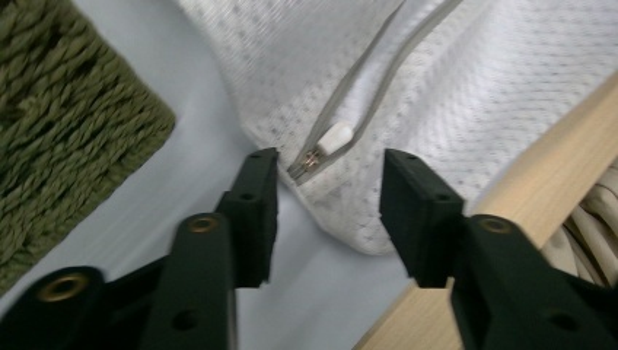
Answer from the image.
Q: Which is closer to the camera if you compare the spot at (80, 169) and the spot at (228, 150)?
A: the spot at (80, 169)
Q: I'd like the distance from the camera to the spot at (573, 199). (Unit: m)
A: 0.166 m
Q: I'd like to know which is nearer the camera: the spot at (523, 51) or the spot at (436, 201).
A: the spot at (436, 201)
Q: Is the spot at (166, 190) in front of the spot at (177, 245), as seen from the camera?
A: no
